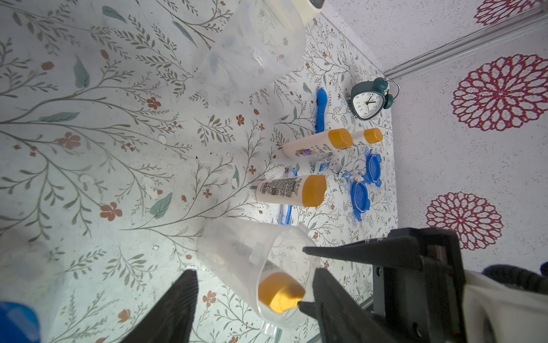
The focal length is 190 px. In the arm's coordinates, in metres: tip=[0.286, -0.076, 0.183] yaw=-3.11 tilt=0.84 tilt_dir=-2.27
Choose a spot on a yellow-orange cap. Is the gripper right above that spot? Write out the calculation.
Yellow-orange cap: pixel (339, 136)
Spot straight below the gripper: (174, 228)
Gap right in the picture ≈ 0.198 m
Gap up in the picture ≈ 0.119 m
Picture right, in the arm's axes = (cos(yaw), sin(yaw)) = (cos(-3.11), sin(-3.11)) = (-1.000, -0.032)
Picture up, in the arm's axes = (-sin(yaw), cos(yaw)) = (0.032, -1.000)
Move = gap right × picture right + gap up × picture up = 0.198 × (-1.000, -0.032) + 0.119 × (0.032, -1.000) = (-0.194, -0.125) m
Goal = tip + move = (0.286, -0.076) + (-0.194, -0.125) = (0.092, -0.201) m
Length of the move = √((-0.194)² + (-0.125)²) = 0.231 m
Lined up (within 0.02 m)? 0.231 ≥ 0.02, so no
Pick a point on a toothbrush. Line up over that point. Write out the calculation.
Toothbrush: pixel (322, 95)
Spot straight below the gripper: (174, 228)
Gap right in the picture ≈ 0.297 m
Gap up in the picture ≈ 0.247 m
Picture right, in the arm's axes = (cos(yaw), sin(yaw)) = (cos(-3.11), sin(-3.11)) = (-1.000, -0.032)
Picture up, in the arm's axes = (-sin(yaw), cos(yaw)) = (0.032, -1.000)
Move = gap right × picture right + gap up × picture up = 0.297 × (-1.000, -0.032) + 0.247 × (0.032, -1.000) = (-0.289, -0.257) m
Goal = tip + move = (0.286, -0.076) + (-0.289, -0.257) = (-0.003, -0.333) m
Length of the move = √((-0.289)² + (-0.257)²) = 0.387 m
Lined up before moving (within 0.02 m)? 0.387 ≥ 0.02, so no
